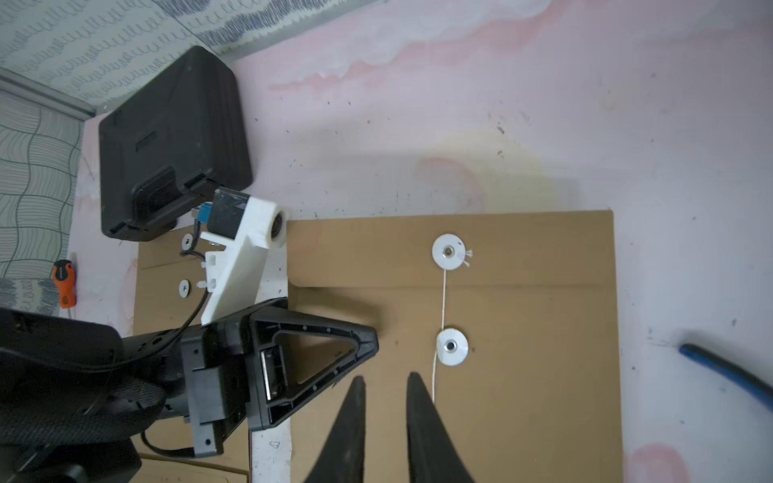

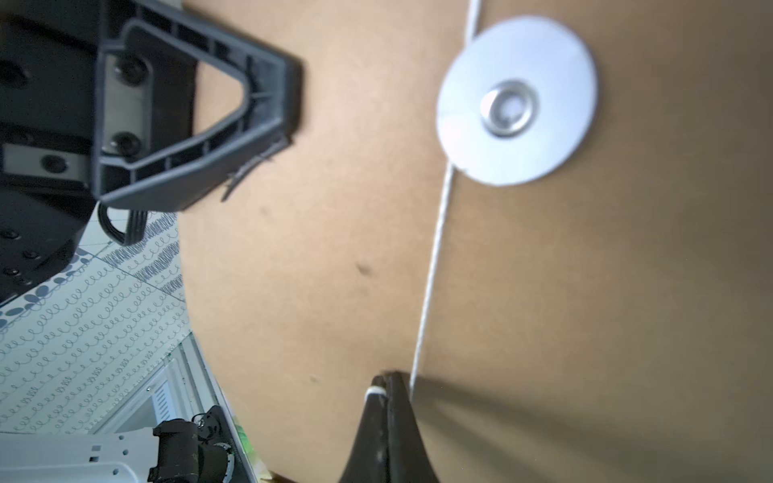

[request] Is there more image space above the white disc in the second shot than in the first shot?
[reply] no
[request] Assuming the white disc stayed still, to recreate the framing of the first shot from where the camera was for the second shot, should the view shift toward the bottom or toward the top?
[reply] toward the top
